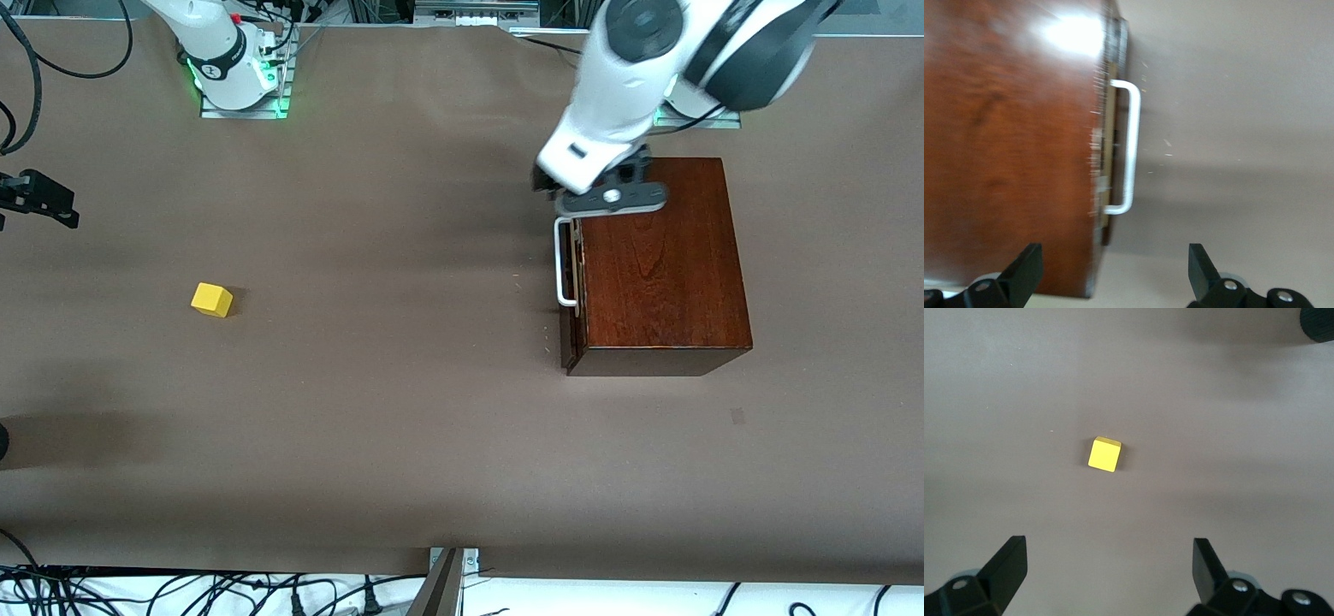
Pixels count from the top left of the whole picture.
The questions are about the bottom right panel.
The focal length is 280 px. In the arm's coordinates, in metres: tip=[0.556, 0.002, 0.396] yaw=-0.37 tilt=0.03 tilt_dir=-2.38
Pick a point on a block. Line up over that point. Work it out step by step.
Block: at (1104, 454)
Where the gripper would land: (1126, 442)
Gap right in the image ≈ -0.038 m
Gap up in the image ≈ -0.014 m
Image right, in the arm's axes = (cos(yaw), sin(yaw)) = (cos(-0.37), sin(-0.37)) = (0.932, -0.362)
Image up, in the arm's axes = (-sin(yaw), cos(yaw)) = (0.362, 0.932)
Move = gap right × image right + gap up × image up = -0.038 × (0.932, -0.362) + (-0.014) × (0.362, 0.932) = (-0.040, 0.001) m
Goal = tip + move = (0.556, 0.002) + (-0.040, 0.001) = (0.516, 0.003) m
Length of the move = √((-0.040)² + 0.001²) = 0.040 m
Lined up already (within 0.02 m)? 0.040 ≥ 0.02, so no
